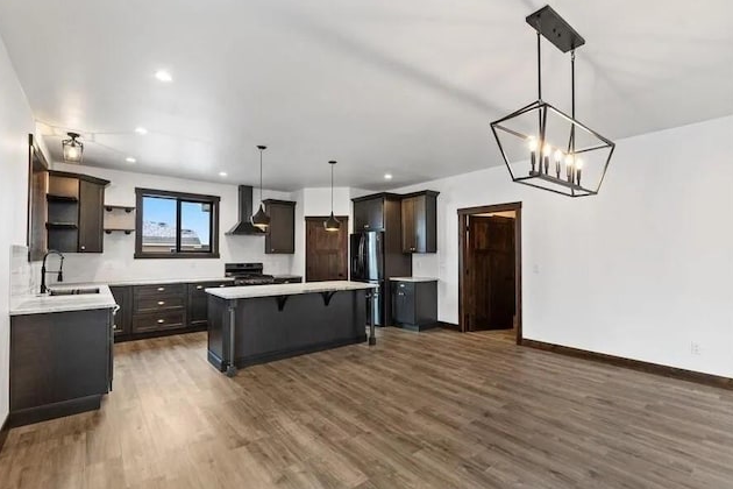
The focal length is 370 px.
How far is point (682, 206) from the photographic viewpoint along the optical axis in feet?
13.0

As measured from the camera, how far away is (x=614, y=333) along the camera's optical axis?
4454 mm

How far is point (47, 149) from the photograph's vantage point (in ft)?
15.9

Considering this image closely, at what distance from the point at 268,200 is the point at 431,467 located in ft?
19.5

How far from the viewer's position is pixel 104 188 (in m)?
5.64

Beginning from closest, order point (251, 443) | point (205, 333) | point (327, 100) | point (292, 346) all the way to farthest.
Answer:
point (251, 443), point (327, 100), point (292, 346), point (205, 333)

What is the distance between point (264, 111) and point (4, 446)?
3269 mm

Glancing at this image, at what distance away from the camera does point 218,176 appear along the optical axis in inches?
253

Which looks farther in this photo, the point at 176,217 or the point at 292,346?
the point at 176,217

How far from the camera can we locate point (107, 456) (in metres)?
2.41

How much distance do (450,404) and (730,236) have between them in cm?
329

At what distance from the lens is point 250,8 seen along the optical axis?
82.3 inches

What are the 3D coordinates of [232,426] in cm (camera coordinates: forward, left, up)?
(282, 104, -141)

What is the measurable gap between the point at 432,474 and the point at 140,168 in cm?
602

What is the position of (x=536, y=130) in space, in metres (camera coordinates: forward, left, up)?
(4.22, -1.96, 1.31)

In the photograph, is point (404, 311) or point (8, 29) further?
point (404, 311)

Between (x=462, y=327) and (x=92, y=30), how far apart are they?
5.83m

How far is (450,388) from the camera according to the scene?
3622 millimetres

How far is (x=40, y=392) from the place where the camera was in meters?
2.94

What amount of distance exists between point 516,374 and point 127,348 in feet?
17.0

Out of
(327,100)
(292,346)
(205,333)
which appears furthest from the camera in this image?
(205,333)

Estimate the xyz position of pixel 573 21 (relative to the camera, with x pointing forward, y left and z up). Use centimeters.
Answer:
(221, -124, 134)

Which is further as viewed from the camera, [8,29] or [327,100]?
[327,100]
